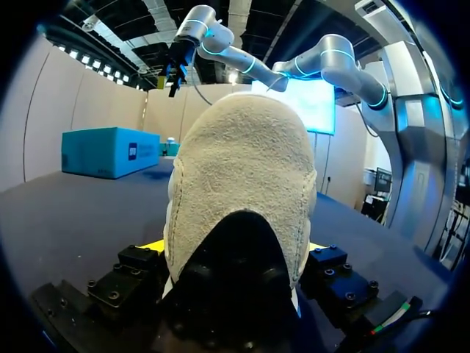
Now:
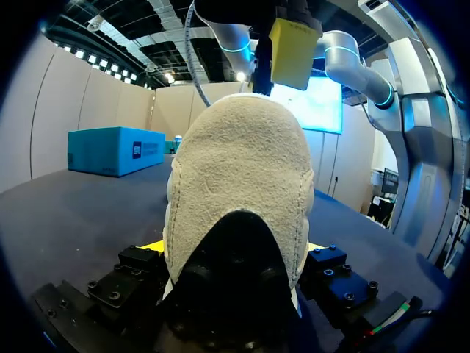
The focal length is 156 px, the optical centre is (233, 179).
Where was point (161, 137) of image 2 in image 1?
[156, 138]
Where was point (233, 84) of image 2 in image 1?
[224, 86]
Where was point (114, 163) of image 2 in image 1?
[110, 165]
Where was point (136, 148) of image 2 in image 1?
[132, 149]
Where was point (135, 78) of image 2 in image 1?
[127, 79]
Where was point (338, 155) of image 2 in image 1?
[330, 155]
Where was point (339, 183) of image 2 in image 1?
[332, 183]
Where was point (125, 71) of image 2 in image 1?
[117, 73]
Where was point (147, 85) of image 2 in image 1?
[139, 87]
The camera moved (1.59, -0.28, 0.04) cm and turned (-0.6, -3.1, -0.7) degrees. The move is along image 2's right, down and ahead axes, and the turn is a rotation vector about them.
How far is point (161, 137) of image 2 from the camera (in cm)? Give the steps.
Same point in image 1: (156, 138)
Lens distortion: too large to triangulate
Depth by eye: about 62.6 cm
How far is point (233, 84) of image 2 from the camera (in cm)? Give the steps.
Same point in image 1: (224, 86)
Lens distortion: too large to triangulate
Depth by eye: about 205.5 cm
